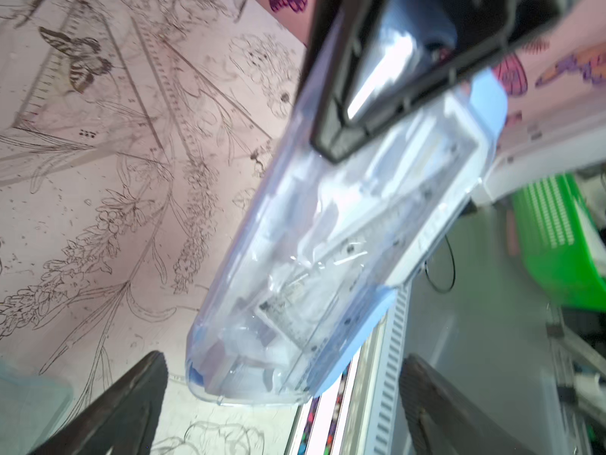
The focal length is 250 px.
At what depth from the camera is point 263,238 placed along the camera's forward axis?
118 mm

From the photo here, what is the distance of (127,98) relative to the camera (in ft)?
0.96

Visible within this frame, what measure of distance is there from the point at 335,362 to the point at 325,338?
2.4 cm

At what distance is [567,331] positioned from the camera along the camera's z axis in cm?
58.1

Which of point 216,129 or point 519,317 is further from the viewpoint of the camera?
point 519,317

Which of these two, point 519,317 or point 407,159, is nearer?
point 407,159

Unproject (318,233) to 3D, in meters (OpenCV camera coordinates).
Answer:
(0.006, 0.003, 0.119)

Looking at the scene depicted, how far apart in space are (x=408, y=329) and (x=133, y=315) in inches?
13.97

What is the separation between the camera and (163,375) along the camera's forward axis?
0.09 metres

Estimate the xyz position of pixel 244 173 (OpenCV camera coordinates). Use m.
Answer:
(-0.081, -0.069, 0.341)

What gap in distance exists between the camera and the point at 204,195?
0.30 m

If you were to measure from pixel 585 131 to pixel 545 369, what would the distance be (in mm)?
484

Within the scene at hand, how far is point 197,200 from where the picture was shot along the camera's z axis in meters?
0.29

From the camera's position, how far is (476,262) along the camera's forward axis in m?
0.54

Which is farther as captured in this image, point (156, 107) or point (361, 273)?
point (156, 107)

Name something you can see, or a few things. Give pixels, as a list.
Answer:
- clear set square (51, 99)

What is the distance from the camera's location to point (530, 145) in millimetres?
271

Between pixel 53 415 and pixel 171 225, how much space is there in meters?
0.17
